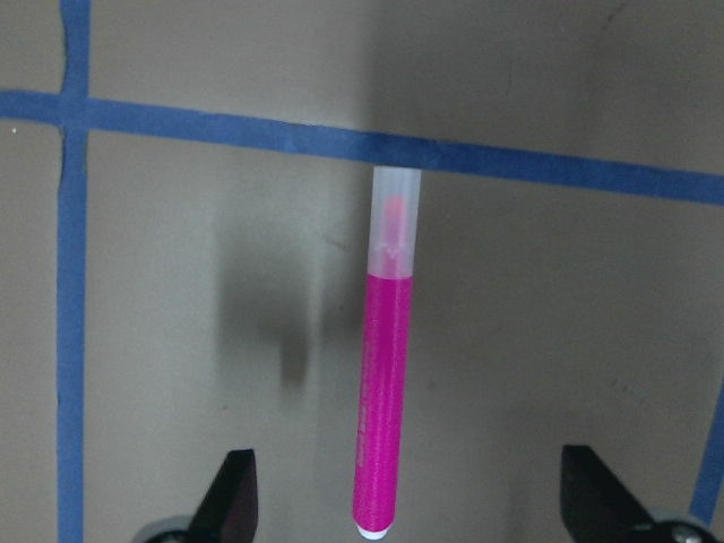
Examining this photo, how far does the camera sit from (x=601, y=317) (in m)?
0.189

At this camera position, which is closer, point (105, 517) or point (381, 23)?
point (381, 23)

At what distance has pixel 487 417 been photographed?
19.8 centimetres

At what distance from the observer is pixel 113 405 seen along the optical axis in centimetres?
19.7

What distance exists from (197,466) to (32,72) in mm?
149

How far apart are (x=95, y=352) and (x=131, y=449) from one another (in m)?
0.040

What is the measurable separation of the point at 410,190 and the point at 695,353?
0.121m

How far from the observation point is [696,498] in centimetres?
20.7

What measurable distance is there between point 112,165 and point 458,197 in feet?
0.382

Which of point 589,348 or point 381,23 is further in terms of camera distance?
point 589,348

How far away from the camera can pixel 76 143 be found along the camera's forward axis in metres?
0.175

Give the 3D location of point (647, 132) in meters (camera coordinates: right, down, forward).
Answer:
(0.091, -0.045, 0.174)

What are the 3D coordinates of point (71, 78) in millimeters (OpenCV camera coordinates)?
(-96, -62, 170)

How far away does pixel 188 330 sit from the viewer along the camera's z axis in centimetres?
19.1

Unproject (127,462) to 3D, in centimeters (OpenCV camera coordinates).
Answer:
(-9.3, 7.4, 20.2)

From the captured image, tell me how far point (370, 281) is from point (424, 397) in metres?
0.051

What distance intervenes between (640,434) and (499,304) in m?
0.077

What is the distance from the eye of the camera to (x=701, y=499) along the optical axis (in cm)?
20.7

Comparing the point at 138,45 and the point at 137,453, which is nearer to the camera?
the point at 138,45

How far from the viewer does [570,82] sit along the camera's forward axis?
0.557ft

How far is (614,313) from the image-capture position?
0.189 meters
